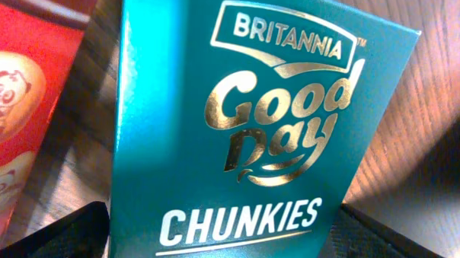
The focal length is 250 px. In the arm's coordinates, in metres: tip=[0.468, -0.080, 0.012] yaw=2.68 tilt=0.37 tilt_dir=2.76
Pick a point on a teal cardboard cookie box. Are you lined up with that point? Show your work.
Teal cardboard cookie box: at (260, 71)
Going straight down, the gripper lands at: (215, 215)
Offset right in the image: about 0.007 m
Offset up in the image: about 0.057 m
Image right, in the arm's axes = (cos(yaw), sin(yaw)) = (cos(2.68), sin(2.68)) = (-0.895, 0.445)
Image up, in the arm's axes = (-sin(yaw), cos(yaw)) = (-0.445, -0.895)
Move = offset right * image right + offset up * image up = 0.007 * (-0.895, 0.445) + 0.057 * (-0.445, -0.895) = (-0.032, -0.048) m
Goal = tip + move = (0.468, -0.080) + (-0.032, -0.048) = (0.436, -0.128) m
Distance to move = sqrt((-0.032)^2 + (-0.048)^2) = 0.058 m
Lined up (within 0.02 m)? 0.058 >= 0.02, so no
